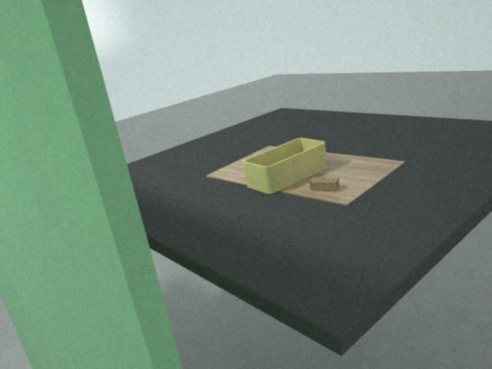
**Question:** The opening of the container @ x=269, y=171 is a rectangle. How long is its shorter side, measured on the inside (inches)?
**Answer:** 3.0 inches

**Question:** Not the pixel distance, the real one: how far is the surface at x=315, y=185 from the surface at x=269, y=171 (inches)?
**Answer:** 3.6 inches

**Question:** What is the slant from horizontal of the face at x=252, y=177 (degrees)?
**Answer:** 90 degrees

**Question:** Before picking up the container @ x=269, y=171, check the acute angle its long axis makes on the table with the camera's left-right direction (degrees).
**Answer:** 39 degrees

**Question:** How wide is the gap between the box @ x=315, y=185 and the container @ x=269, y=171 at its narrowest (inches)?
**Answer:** 1.8 inches

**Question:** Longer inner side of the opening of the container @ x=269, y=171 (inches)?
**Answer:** 6.5 inches

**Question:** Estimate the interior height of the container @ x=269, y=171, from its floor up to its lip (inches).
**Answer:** 2.1 inches

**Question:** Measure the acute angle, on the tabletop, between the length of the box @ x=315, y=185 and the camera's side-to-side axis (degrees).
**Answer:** 26 degrees

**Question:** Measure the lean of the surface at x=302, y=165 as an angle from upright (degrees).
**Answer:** 0 degrees

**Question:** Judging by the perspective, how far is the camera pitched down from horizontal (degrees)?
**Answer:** 21 degrees

